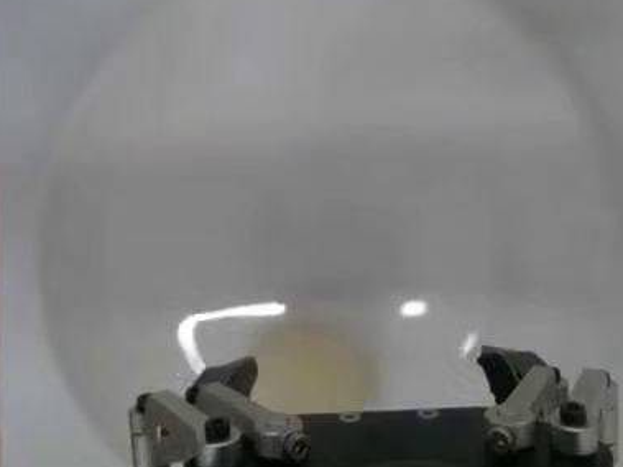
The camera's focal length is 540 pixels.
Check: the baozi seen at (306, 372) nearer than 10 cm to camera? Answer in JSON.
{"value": false}

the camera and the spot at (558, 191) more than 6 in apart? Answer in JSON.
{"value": true}

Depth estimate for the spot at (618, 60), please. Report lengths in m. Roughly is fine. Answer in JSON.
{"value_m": 0.32}

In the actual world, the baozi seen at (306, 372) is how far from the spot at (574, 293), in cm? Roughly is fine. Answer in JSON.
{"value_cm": 17}

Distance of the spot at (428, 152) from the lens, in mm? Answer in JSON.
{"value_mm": 311}

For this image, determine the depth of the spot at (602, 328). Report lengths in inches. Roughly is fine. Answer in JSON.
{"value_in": 13}

